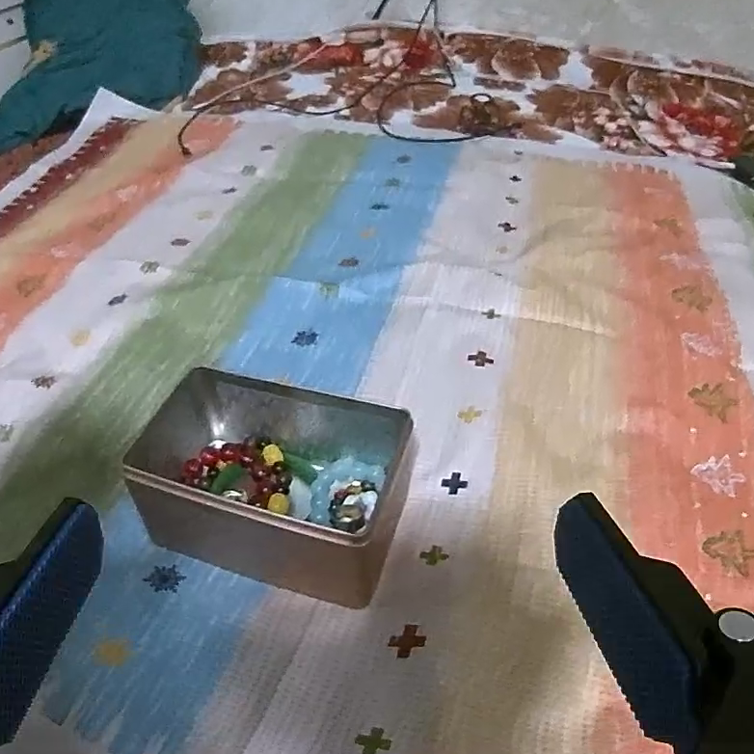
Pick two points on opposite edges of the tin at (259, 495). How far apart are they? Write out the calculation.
Physical size ≈ 11.4 cm
Opposite edges: (236, 574), (292, 386)
Apparent size = √((292 − 236)² + (574 − 386)²) = 196 px
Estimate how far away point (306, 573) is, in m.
0.291
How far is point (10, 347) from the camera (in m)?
0.489
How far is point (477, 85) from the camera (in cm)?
92.5
